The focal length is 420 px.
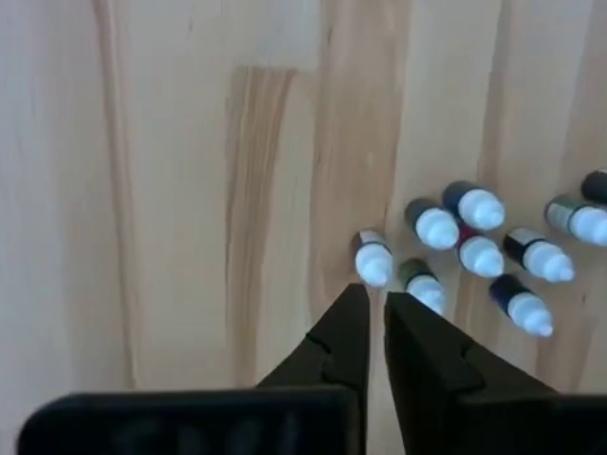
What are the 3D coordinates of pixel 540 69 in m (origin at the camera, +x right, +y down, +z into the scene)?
(0.119, -0.080, 0.201)

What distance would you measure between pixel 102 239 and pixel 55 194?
31 millimetres

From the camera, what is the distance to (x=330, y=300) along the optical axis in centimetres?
23.5

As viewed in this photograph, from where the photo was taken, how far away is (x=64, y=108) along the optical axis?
0.21 meters

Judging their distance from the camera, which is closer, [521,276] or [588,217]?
[588,217]

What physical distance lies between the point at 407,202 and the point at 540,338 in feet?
0.40

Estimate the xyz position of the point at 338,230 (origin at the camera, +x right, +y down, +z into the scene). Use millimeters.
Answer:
(19, 2, 225)

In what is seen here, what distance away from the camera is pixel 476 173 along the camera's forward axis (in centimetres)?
21.5

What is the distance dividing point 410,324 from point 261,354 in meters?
0.18

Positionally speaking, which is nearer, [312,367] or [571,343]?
[312,367]

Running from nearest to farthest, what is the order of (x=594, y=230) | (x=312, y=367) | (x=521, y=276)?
(x=312, y=367)
(x=594, y=230)
(x=521, y=276)

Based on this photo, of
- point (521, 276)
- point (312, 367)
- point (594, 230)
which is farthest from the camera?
point (521, 276)

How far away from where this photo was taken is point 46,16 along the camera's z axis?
0.652 feet

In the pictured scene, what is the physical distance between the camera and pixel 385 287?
9.08 inches

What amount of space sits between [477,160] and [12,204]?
0.778 feet

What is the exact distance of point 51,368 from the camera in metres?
0.25

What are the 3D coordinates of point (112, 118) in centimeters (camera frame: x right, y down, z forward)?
(-9.1, -5.2, 21.0)

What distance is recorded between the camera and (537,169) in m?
0.21

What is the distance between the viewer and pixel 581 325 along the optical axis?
9.41 inches

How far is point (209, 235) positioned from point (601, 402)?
20.6 cm

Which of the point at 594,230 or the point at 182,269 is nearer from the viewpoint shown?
the point at 594,230

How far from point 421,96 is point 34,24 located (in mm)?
181

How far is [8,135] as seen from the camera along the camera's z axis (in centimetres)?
21.3
